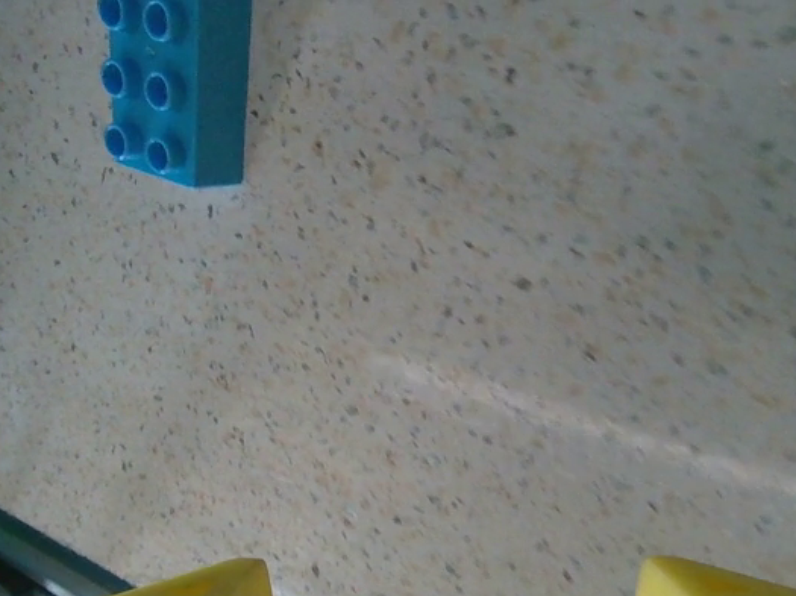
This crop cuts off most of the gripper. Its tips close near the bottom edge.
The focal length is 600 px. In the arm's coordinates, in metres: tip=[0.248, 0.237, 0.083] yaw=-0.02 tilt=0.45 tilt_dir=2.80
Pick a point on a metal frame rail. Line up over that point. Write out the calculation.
Metal frame rail: pixel (17, 551)
Going straight down, the gripper lands at: (568, 416)
Gap right in the image: about -0.301 m
Gap up in the image: about -0.134 m
Image right, in the arm's axes = (cos(yaw), sin(yaw)) = (cos(-0.02), sin(-0.02)) = (1.000, -0.020)
Image up, in the arm's axes = (-sin(yaw), cos(yaw)) = (0.020, 1.000)
Move = gap right * image right + gap up * image up = -0.301 * (1.000, -0.020) + (-0.134) * (0.020, 1.000) = (-0.304, -0.128) m
New position = tip + move = (0.248, 0.237) + (-0.304, -0.128) = (-0.056, 0.109) m
Length of the move = sqrt((-0.304)^2 + (-0.128)^2) = 0.330 m
Lined up before moving (within 0.02 m)? 0.330 >= 0.02, so no
